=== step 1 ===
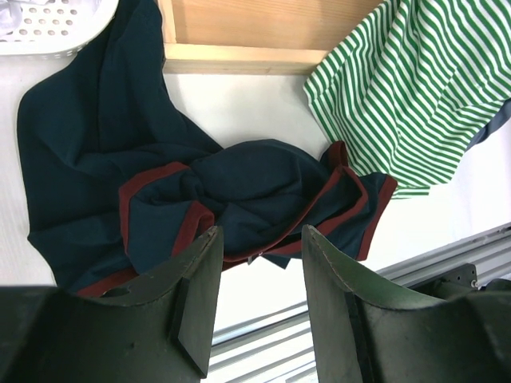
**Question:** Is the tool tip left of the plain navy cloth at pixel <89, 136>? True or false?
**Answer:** false

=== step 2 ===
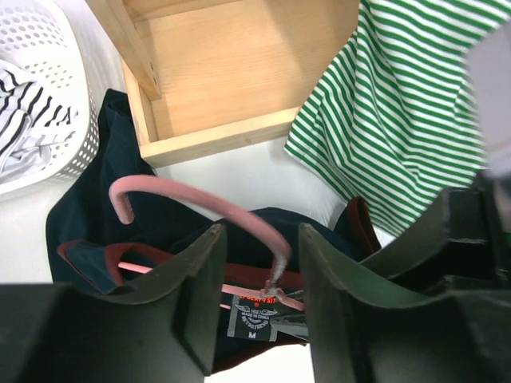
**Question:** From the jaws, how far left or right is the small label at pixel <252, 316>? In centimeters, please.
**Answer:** left: 0.7cm

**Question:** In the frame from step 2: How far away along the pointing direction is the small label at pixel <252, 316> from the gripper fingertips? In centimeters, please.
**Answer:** 1.5cm

